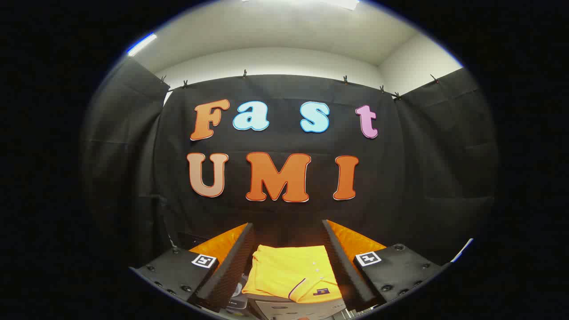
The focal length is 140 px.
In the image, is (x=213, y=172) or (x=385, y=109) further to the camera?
(x=385, y=109)

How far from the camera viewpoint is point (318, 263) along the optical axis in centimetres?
35.8

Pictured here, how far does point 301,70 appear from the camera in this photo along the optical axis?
1.098m

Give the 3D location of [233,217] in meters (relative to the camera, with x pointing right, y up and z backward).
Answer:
(-0.343, -0.393, -0.777)

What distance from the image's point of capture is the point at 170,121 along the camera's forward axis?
0.759 metres

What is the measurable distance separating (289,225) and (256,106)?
923mm

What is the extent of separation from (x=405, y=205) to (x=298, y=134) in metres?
1.191

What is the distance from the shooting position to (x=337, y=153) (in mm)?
918

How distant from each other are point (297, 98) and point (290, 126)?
27.7 centimetres

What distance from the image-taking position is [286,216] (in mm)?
819

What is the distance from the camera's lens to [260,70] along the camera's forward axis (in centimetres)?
105.2

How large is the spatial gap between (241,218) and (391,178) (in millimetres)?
1174

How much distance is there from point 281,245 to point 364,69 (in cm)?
226.8

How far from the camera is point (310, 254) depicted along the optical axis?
427mm

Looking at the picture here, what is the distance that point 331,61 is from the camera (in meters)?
1.176

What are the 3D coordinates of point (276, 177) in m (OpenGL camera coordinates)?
(-0.070, -0.104, -0.842)

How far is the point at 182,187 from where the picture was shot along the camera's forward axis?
73.5 cm

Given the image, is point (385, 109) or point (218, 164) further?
point (385, 109)

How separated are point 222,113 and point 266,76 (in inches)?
20.53

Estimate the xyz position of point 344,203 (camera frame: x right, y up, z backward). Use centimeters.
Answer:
(36.9, -31.6, -86.2)
